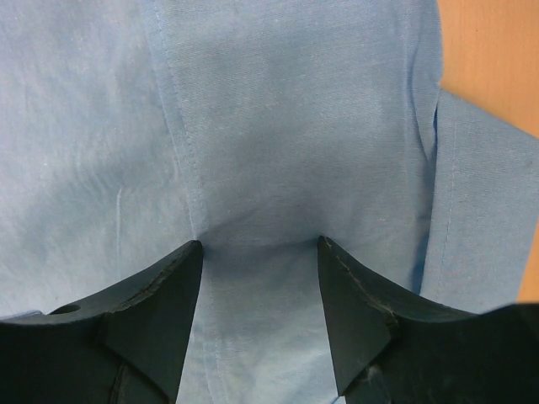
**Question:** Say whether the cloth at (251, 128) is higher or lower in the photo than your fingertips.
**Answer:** higher

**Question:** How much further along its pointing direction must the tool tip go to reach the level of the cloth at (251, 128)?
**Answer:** 1 inch

